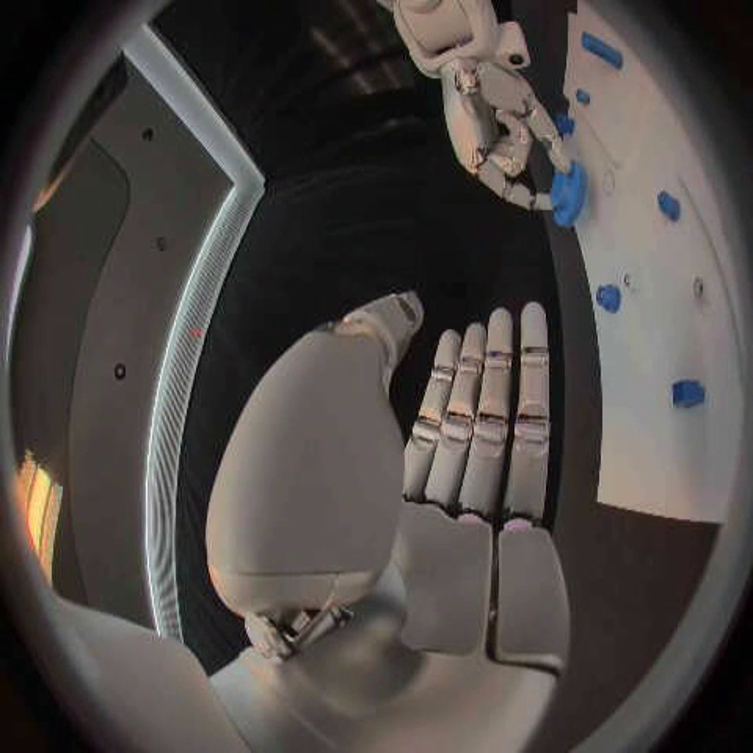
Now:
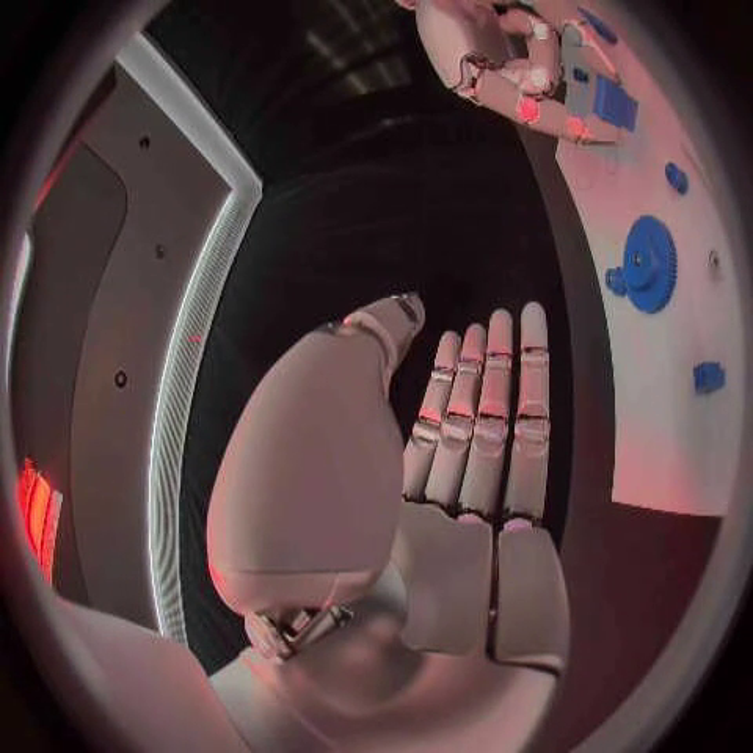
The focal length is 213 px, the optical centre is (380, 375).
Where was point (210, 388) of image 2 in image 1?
[210, 383]
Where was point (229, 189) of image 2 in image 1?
[231, 183]
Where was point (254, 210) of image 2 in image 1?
[256, 206]
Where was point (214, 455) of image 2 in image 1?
[213, 450]
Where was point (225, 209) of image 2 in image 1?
[226, 204]
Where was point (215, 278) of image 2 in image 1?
[216, 273]
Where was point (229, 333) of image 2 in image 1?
[230, 328]
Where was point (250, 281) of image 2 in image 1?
[251, 277]
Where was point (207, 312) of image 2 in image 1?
[208, 307]
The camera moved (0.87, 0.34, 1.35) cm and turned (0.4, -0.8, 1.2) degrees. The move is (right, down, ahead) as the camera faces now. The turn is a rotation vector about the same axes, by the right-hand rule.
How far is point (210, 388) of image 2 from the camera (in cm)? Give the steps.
In image 1: (210, 383)
Lens distortion: too large to triangulate
Depth by eye ≈ 79.8 cm
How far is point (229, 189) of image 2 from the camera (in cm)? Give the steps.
In image 1: (231, 183)
Lens distortion: too large to triangulate
Depth by eye ≈ 102.4 cm
